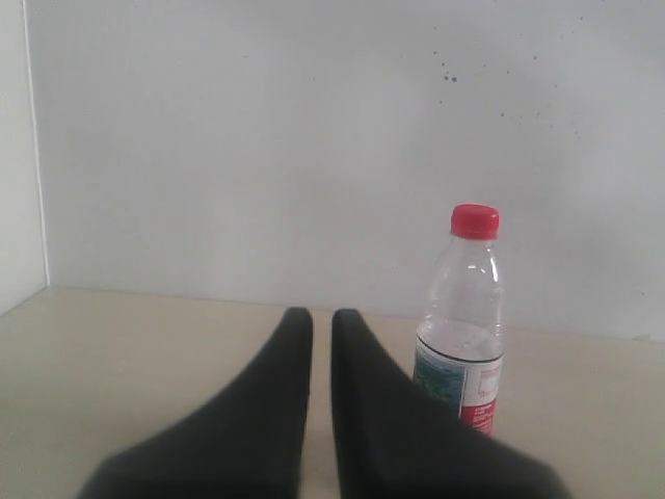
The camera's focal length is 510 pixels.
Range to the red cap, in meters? About 0.369 m.
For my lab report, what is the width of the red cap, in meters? About 0.033 m.
